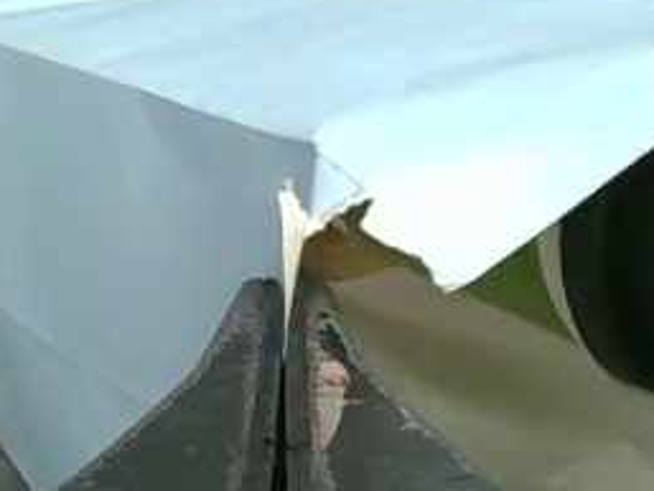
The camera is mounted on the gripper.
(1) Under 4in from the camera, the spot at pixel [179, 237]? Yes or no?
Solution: no
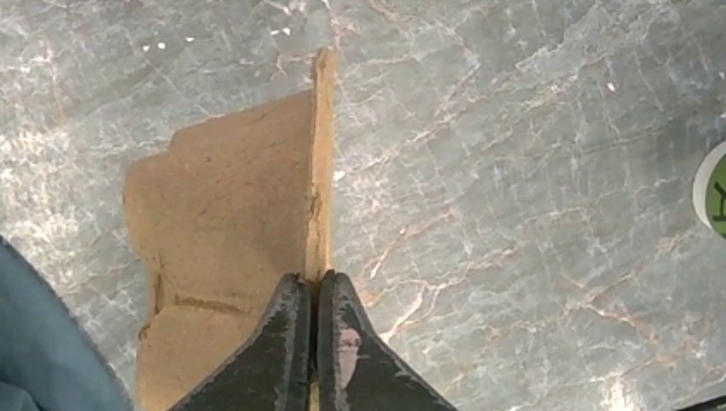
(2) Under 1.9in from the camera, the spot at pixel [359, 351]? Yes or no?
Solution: no
